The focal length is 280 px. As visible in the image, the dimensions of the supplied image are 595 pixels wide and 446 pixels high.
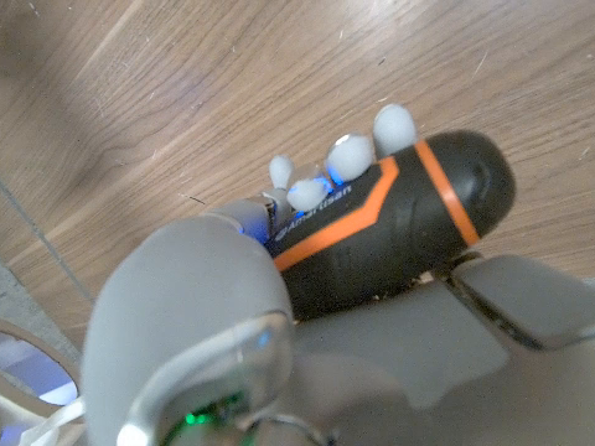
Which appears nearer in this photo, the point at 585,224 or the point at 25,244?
the point at 585,224

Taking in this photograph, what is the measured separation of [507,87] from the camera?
7.27 inches

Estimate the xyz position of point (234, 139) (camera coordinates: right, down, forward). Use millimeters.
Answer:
(-61, -75, 273)

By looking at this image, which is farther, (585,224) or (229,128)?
(229,128)

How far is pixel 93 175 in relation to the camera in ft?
1.216

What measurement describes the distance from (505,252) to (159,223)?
14.95 inches

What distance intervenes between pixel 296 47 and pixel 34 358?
31.9cm

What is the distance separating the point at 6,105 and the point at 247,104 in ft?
1.213

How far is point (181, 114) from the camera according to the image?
283 mm

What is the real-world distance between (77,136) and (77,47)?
3.98 inches

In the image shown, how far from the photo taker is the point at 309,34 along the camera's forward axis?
0.213 meters

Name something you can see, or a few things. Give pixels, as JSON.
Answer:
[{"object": "screwdriver", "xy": [403, 212]}]

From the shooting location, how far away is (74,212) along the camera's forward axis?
0.424 meters

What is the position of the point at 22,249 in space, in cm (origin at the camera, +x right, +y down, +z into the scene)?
(-54.0, 4.9, 54.2)

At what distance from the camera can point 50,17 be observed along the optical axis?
0.291m

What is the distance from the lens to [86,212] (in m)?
0.414

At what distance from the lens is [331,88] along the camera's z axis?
22.3 centimetres

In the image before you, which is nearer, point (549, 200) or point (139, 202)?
point (549, 200)
